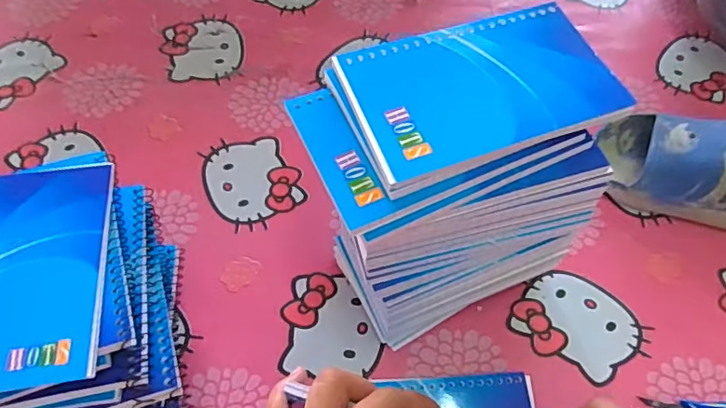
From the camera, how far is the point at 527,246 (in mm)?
327

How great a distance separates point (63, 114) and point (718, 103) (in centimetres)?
58.2

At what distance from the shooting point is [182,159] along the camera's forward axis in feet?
1.515

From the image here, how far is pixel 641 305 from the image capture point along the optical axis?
0.393 m

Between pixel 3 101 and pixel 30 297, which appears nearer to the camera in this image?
pixel 30 297

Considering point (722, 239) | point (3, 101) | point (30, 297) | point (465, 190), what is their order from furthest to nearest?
point (3, 101) > point (722, 239) > point (30, 297) > point (465, 190)

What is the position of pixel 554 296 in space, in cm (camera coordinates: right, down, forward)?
(14.1, 6.8, 39.6)

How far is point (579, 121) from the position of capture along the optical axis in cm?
26.1

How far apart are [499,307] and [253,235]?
194mm

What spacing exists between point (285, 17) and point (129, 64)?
0.504 feet

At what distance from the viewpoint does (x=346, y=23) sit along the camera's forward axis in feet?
1.778

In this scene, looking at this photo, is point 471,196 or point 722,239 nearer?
point 471,196

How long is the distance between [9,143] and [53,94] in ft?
0.203

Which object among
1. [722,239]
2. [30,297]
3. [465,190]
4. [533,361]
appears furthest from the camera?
[722,239]

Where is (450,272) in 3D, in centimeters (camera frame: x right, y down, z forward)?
(5.1, 4.0, 31.3)

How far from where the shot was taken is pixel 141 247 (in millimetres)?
350

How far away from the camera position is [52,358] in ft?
0.922

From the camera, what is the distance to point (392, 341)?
0.377m

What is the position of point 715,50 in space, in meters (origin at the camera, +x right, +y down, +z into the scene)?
(0.341, -0.148, 0.521)

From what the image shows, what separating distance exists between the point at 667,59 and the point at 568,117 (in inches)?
13.14

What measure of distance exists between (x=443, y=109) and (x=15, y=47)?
461mm

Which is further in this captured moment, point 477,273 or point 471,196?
point 477,273

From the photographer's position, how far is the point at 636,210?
429mm
